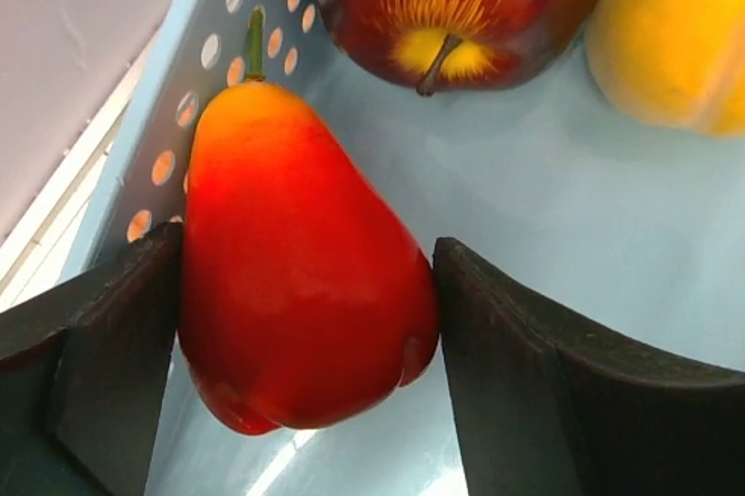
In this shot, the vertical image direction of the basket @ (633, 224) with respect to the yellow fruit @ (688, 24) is down.
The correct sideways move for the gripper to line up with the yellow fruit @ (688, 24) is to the right.
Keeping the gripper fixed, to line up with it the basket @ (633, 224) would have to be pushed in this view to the left.
